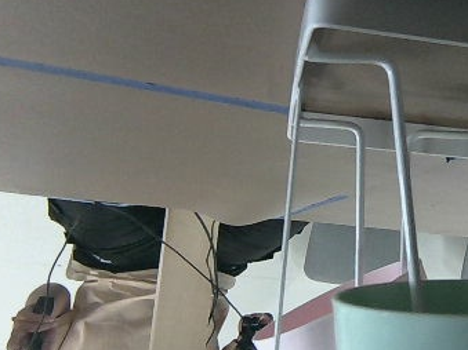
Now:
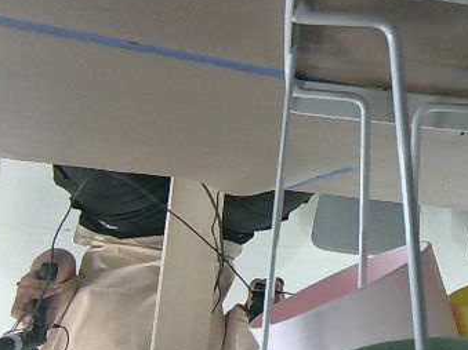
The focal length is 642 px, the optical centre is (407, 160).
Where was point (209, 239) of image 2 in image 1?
[203, 270]
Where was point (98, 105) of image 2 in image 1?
[112, 139]
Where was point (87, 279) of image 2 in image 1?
[82, 313]
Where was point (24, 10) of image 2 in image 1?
[58, 55]
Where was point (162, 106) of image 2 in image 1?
[171, 139]
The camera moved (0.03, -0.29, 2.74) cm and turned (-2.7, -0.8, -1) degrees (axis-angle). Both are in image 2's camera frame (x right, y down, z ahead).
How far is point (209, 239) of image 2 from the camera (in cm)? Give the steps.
Same point in image 1: (203, 270)
Lens distortion: small
Without the rotation = (203, 270) rotated by (2.7, 0.8, 1) degrees = (213, 235)
Shift in x = 213 - 209 = 4 px, too small to triangulate
Depth by eye: about 125.1 cm
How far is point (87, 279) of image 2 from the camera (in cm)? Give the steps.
Same point in image 1: (82, 313)
Lens distortion: small
Without the rotation = (82, 313) rotated by (2.7, 0.8, 1) degrees = (94, 275)
Shift in x = 94 - 87 = 7 px, too small to triangulate
Depth by eye: about 157.5 cm
